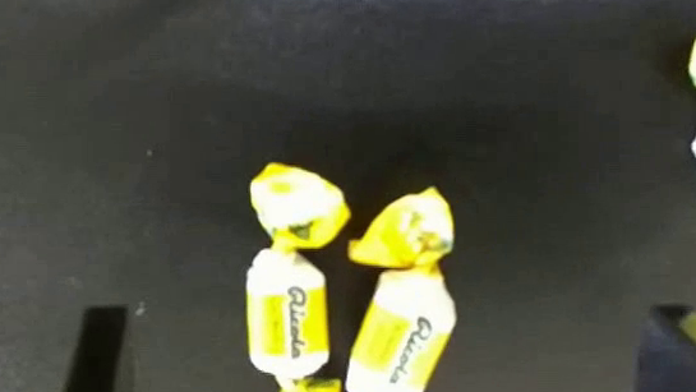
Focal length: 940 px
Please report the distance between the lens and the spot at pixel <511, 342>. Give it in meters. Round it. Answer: 0.19 m
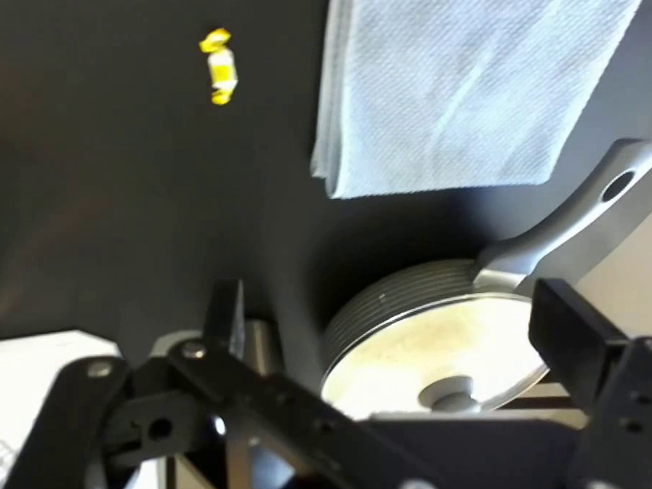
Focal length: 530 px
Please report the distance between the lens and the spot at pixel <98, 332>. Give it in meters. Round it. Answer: 0.56 m
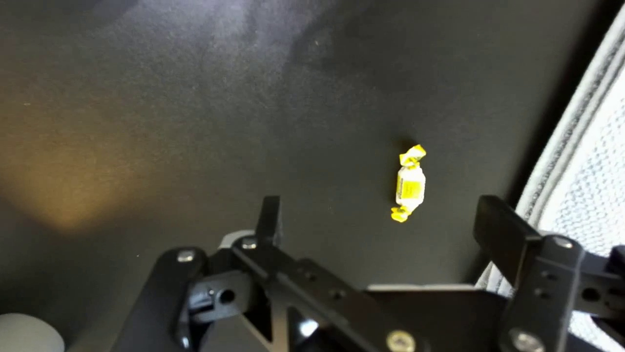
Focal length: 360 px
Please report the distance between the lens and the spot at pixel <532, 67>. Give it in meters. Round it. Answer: 0.20 m
